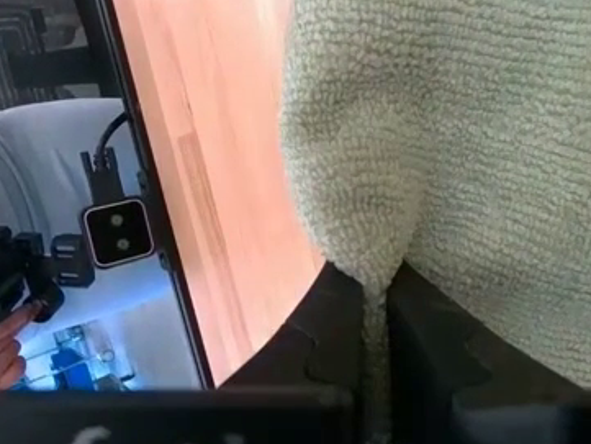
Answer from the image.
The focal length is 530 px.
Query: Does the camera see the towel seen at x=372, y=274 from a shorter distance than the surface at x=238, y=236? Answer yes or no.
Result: Yes
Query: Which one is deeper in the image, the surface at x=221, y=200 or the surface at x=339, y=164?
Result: The surface at x=221, y=200
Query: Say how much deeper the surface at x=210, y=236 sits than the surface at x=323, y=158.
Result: 9.4 inches
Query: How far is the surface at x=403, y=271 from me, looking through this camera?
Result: 3.8 inches
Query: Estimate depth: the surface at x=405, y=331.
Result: 3.1 inches
